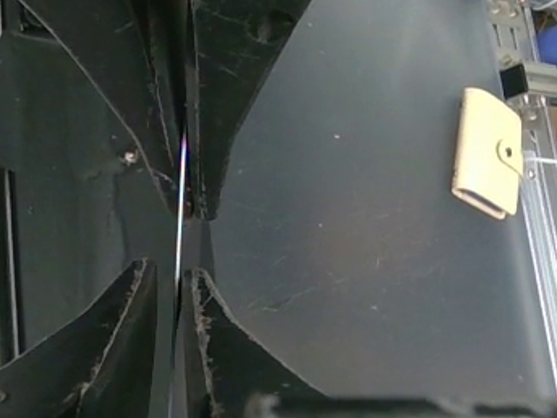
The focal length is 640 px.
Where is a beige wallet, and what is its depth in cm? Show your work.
Pixel: (489, 151)
Edge pixels: (483, 211), (497, 98)
Span in the image = √((497 - 483)² + (211 - 98)²) = 114 px
Actual span ≈ 11.2 cm
Depth = focal length · actual span / span in the image = 640 · 11.2 / 114 = 62.9 cm
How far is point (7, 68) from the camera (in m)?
0.389
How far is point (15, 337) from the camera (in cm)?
36.1
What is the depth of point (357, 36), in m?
0.552
